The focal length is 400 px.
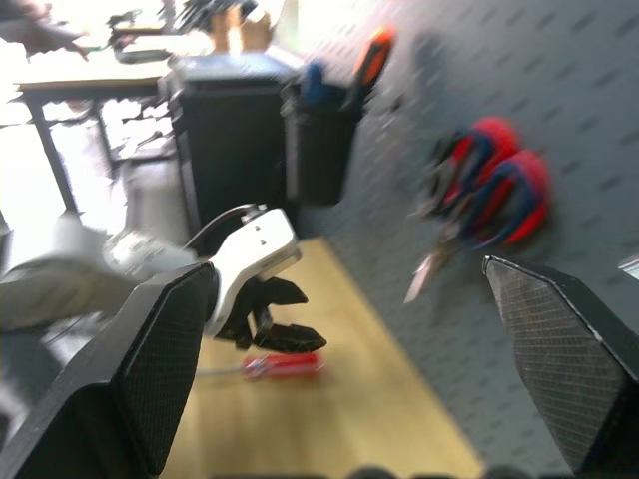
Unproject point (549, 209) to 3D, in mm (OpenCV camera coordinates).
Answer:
(148, -19, 244)

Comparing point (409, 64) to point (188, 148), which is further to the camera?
point (188, 148)

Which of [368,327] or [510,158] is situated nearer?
[510,158]

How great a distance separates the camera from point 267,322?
36.2 cm

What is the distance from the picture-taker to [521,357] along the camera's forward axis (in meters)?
0.09

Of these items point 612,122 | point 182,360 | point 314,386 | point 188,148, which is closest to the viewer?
point 182,360

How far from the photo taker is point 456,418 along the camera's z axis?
375 mm

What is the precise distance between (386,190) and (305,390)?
0.778 ft

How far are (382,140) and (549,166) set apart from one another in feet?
0.70

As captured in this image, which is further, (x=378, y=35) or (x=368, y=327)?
(x=368, y=327)

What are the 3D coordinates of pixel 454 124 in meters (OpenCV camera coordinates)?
(0.114, -0.093, 0.316)

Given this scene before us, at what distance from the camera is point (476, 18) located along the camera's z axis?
0.28 m

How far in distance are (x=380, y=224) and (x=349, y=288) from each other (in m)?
0.14

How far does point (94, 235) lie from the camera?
33.2 cm

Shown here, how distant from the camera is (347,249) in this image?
1.892ft

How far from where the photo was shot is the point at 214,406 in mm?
400

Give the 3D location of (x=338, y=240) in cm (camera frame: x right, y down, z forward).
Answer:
(3.9, 0.3, 60.6)

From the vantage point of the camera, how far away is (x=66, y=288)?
300 mm

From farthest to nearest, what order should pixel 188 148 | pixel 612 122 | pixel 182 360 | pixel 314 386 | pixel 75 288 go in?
pixel 188 148, pixel 314 386, pixel 75 288, pixel 612 122, pixel 182 360

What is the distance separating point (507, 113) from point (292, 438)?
336mm

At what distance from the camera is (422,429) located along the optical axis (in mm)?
381

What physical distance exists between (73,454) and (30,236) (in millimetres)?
315

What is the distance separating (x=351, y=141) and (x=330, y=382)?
259 mm
